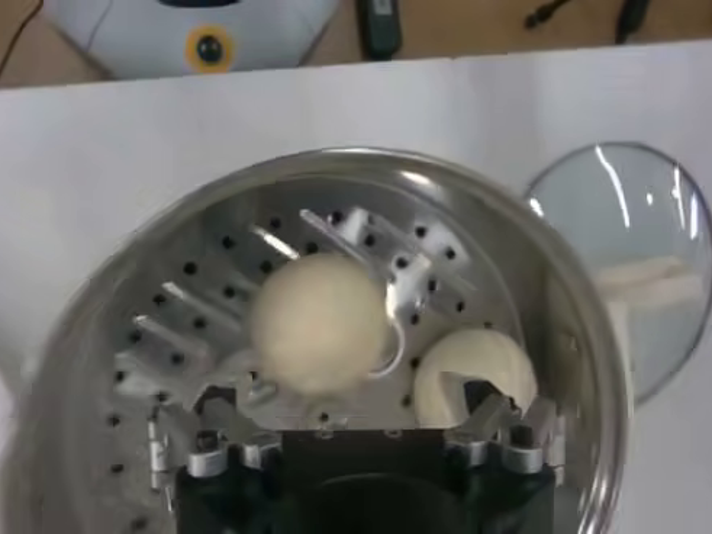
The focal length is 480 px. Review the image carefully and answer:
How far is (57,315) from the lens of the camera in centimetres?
36.0

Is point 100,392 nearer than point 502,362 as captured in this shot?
Yes

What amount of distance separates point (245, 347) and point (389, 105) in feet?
0.896

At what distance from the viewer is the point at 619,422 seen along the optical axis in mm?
261

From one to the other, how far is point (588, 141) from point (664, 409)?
1.070 ft

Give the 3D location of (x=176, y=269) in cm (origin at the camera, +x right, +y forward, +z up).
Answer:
(-9.6, 24.9, -0.1)

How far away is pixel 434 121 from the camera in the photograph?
453 millimetres

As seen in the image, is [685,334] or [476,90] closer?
[476,90]

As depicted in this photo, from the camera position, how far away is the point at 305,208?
270 millimetres

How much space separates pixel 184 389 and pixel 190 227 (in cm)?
8.9

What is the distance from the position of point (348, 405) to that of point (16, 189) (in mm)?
294

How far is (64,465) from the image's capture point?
22.4 centimetres

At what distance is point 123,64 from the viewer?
0.833m

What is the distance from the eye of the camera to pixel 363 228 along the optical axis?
0.282 meters

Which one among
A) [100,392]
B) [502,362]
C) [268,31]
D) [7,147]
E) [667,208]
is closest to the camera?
[100,392]

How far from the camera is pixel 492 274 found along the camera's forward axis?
0.307 metres

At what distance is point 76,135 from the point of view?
35.4 cm

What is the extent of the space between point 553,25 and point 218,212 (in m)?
1.373

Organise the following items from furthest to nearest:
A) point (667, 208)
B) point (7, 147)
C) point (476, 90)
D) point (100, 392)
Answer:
point (667, 208) > point (476, 90) > point (7, 147) > point (100, 392)

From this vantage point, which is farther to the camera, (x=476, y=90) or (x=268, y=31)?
(x=268, y=31)

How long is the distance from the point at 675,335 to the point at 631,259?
11.4cm

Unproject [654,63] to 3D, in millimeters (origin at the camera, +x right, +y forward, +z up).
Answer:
(315, 525, 215)

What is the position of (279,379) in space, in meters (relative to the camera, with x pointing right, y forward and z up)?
(-0.040, 0.246, -0.058)
